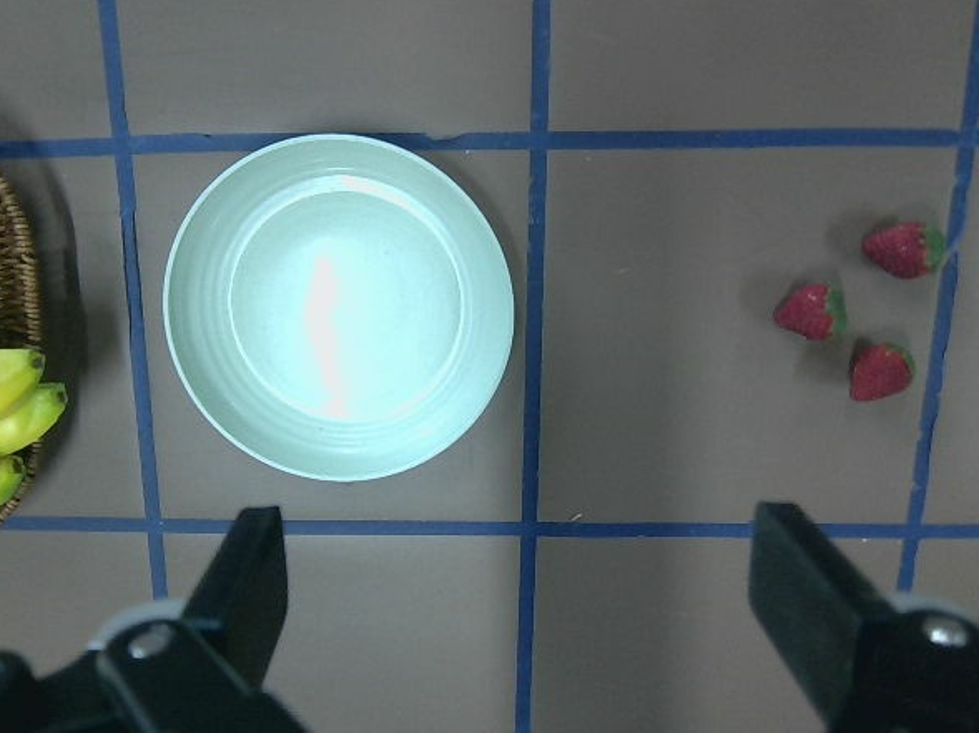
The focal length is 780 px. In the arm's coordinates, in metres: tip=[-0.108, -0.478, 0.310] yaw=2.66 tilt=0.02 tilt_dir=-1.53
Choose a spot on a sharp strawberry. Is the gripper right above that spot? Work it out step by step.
Sharp strawberry: at (881, 371)
Spot straight below the gripper: (496, 304)
Offset right in the image ≈ 0.214 m
Offset up in the image ≈ -0.040 m
Image right, in the arm's axes = (cos(yaw), sin(yaw)) = (cos(2.66), sin(2.66)) = (-0.886, 0.463)
Image up, in the arm's axes = (-sin(yaw), cos(yaw)) = (-0.463, -0.886)
Move = offset right × image right + offset up × image up = 0.214 × (-0.886, 0.463) + (-0.040) × (-0.463, -0.886) = (-0.171, 0.135) m
New position = tip + move = (-0.108, -0.478) + (-0.171, 0.135) = (-0.279, -0.343) m
Distance to move = √((-0.171)² + 0.135²) = 0.218 m
Lined up (within 0.02 m)? 0.218 ≥ 0.02, so no
